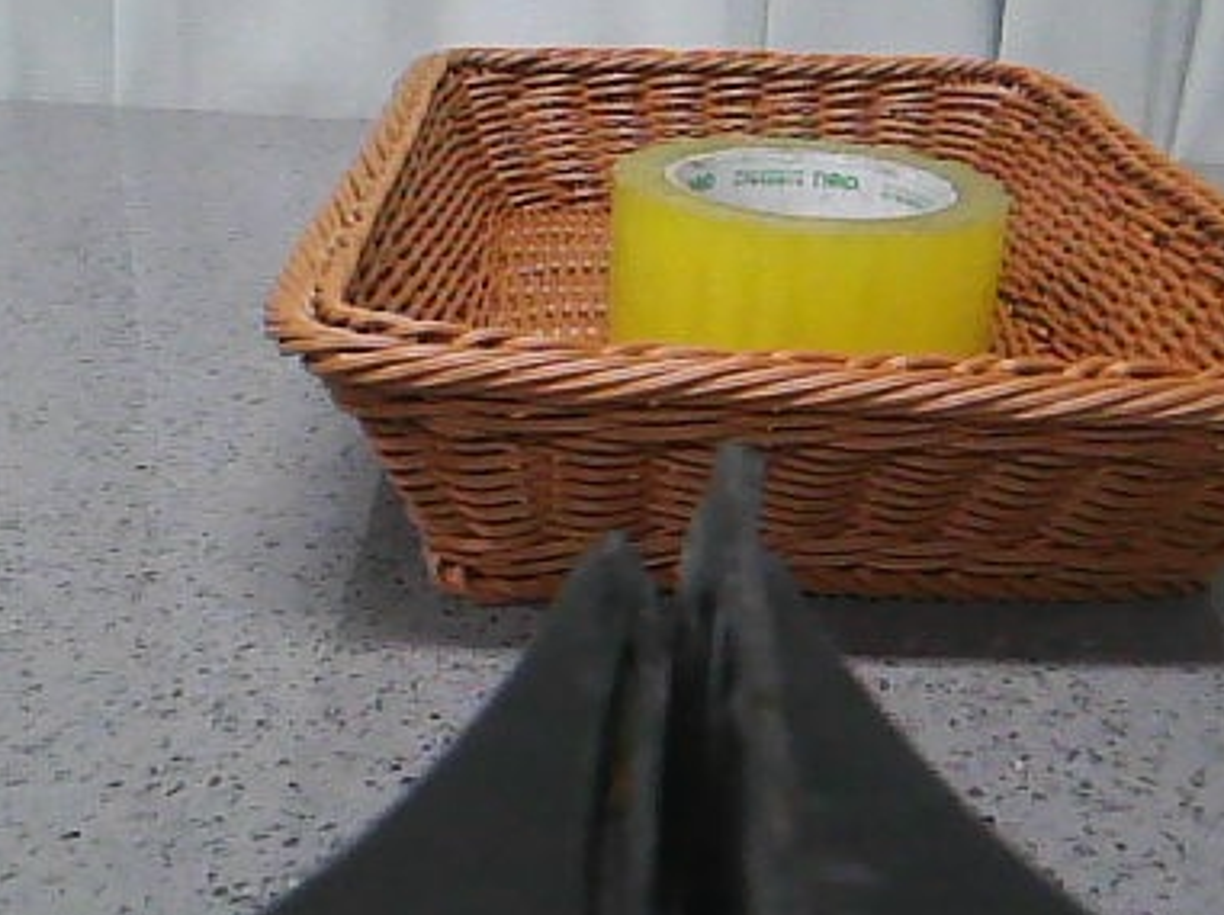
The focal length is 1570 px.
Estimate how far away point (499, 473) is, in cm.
30.9
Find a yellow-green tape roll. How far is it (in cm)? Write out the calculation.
Location: (750, 245)
Edges: (611, 236), (999, 255)
Apparent span = sqrt((999 - 611)^2 + (255 - 236)^2) = 388 px
True span: about 10.4 cm
Distance = focal length * true span / apparent span = 1570 * 10.4 / 388 = 42.1 cm
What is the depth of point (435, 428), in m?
0.300
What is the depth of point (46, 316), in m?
0.492
